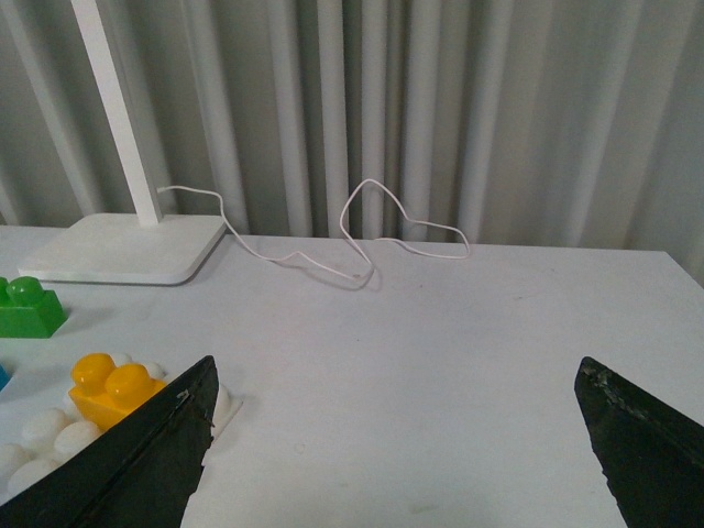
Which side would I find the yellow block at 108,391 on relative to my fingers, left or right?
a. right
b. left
b
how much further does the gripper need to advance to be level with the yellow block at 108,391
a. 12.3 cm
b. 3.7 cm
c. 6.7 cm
a
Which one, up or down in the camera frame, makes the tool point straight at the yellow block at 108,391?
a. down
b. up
a
